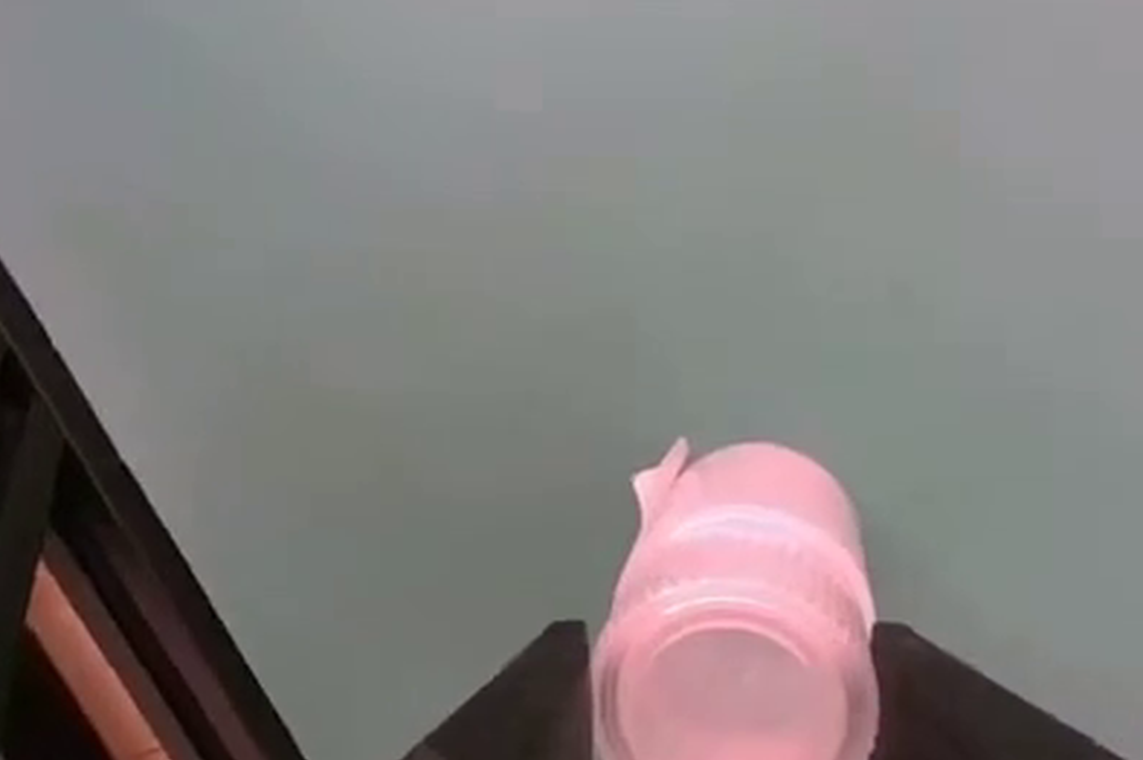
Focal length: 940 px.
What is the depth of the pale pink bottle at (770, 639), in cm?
10.0
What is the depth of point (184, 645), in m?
0.18
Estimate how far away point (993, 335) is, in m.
0.14
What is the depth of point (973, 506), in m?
0.15
